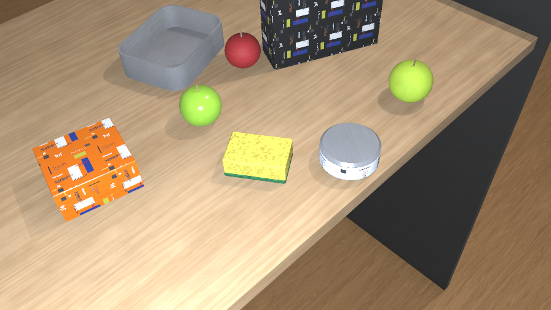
- Estimate the distance between the camera and the sponge at (257,157).
- 72.4 cm.
- For this photo, is the box at (88,168) or the tray at (172,47) closer to the camera?
- The box.
- Estimate the camera's range to the surface at (165,59).
- 92.5 cm.
- the surface at (85,8) vs the can at (350,151), which is further away
- The surface at (85,8).
- How far is the surface at (235,201) from where the picture was taken?
- 71.8 cm.
